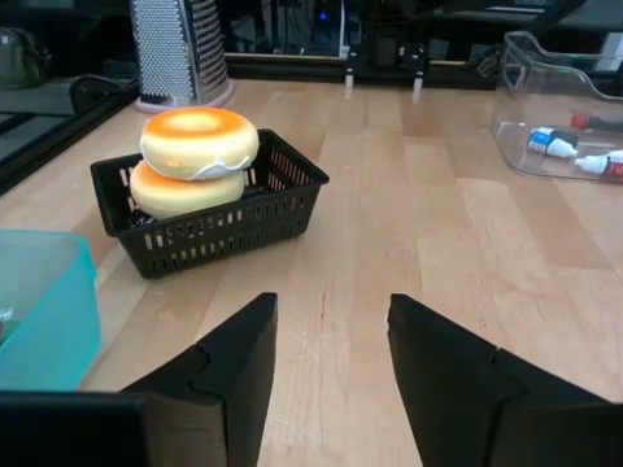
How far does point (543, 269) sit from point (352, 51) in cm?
51.9

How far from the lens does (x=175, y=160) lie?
0.27 meters

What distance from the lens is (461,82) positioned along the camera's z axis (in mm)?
672

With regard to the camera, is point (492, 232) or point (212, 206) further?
point (492, 232)

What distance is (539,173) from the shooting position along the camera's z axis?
449mm

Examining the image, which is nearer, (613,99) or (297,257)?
(297,257)

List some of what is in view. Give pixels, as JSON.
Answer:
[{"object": "small black mesh basket", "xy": [213, 225]}, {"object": "teal tray", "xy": [30, 292]}]

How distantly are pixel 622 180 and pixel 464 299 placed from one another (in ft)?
0.89

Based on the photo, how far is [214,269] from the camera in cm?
30.9

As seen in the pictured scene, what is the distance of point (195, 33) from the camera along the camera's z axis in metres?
0.53

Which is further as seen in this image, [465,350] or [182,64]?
[182,64]

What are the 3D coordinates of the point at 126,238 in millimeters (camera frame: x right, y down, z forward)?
(-117, 3, 260)

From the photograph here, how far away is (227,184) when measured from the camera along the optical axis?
0.955 ft

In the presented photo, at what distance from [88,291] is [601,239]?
0.39 metres

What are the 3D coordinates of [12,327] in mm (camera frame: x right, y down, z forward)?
(-183, 57, 245)

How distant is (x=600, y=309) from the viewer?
29.0cm

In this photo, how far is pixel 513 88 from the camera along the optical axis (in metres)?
0.46
